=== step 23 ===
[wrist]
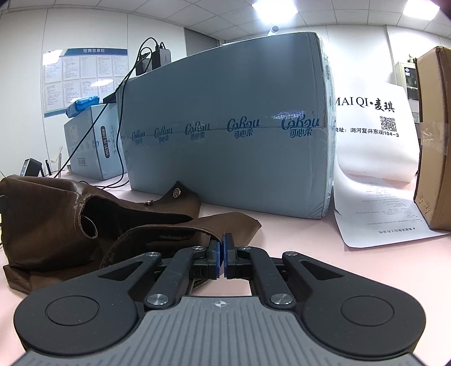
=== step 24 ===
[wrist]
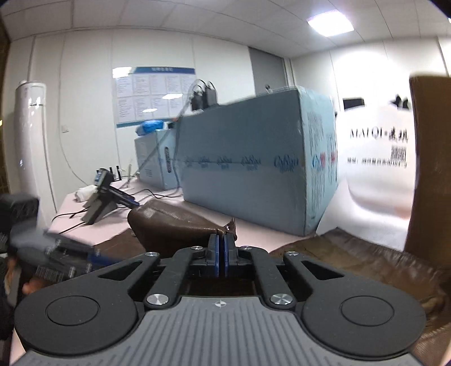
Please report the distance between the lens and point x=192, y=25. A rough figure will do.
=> Approximately 236 cm.
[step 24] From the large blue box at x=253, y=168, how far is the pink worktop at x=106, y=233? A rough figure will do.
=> About 41 cm apart.
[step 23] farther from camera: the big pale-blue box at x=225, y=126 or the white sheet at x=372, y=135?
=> The white sheet sits farther back.
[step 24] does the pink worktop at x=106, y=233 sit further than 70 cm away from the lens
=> no
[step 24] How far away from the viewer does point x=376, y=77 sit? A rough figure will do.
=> The depth is 256 cm.
